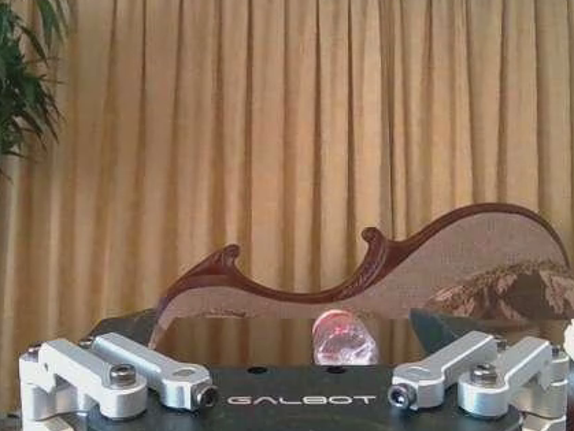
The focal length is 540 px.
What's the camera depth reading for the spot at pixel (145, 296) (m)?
2.59 m
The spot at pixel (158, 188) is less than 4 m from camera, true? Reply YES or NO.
YES
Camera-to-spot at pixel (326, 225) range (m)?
2.65 m
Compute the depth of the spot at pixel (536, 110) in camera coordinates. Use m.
2.81 m
